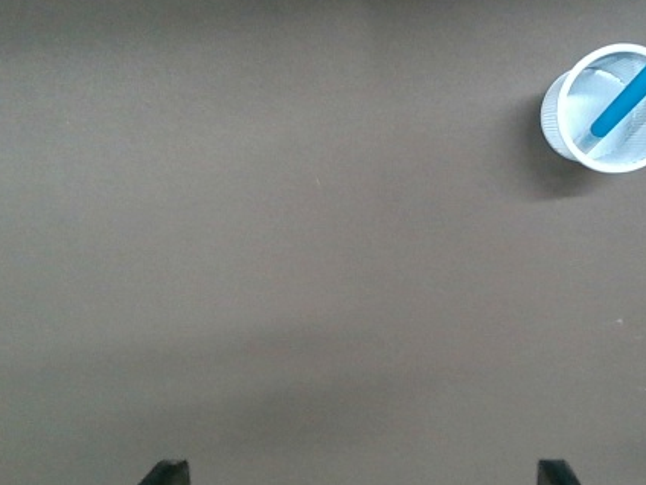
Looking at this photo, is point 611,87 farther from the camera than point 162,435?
no
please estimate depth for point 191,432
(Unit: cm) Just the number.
61.1
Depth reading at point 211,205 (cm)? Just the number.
57.2
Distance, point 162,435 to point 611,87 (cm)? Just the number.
54.1
